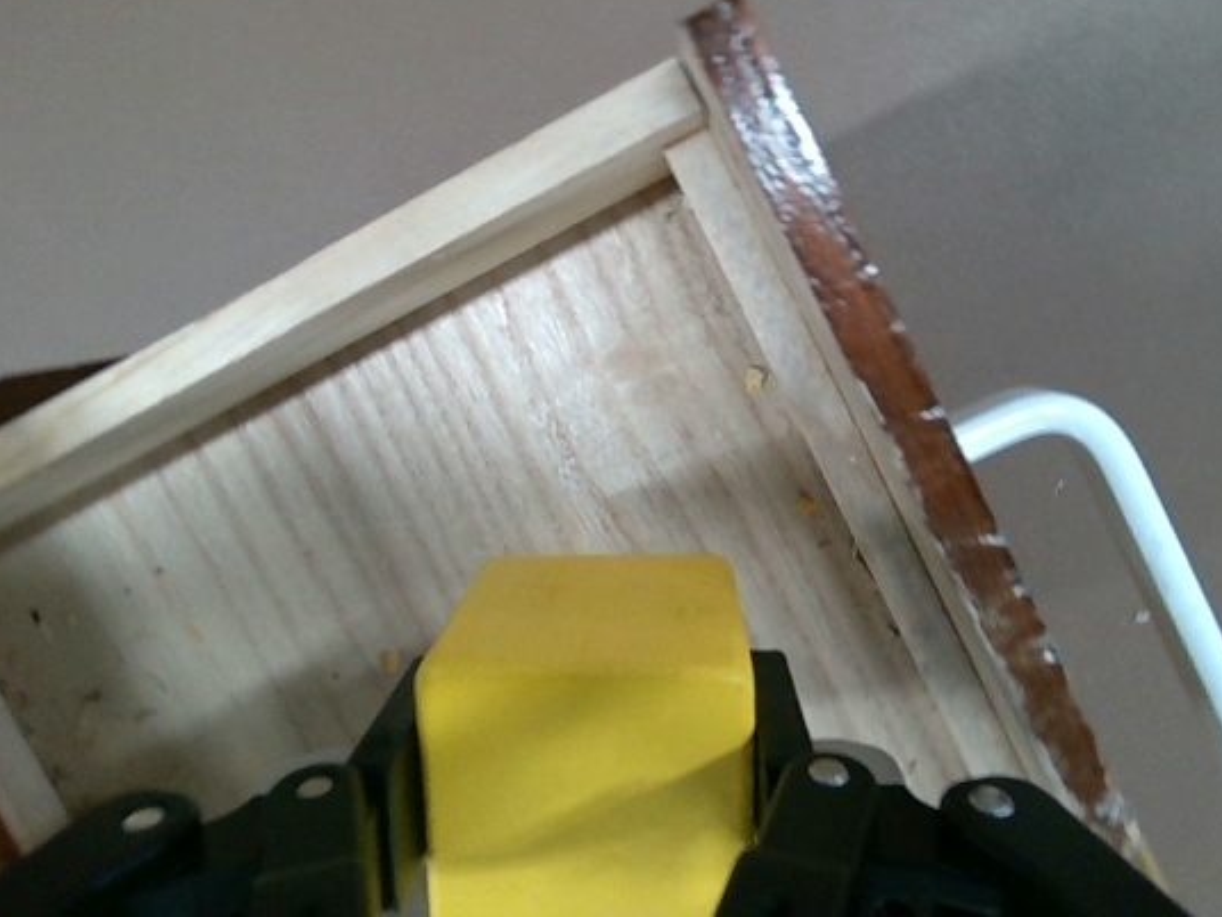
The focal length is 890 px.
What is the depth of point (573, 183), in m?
0.152
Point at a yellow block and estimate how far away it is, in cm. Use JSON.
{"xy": [587, 694], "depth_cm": 12.5}
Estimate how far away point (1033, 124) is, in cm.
28.6
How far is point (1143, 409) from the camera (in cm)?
29.3
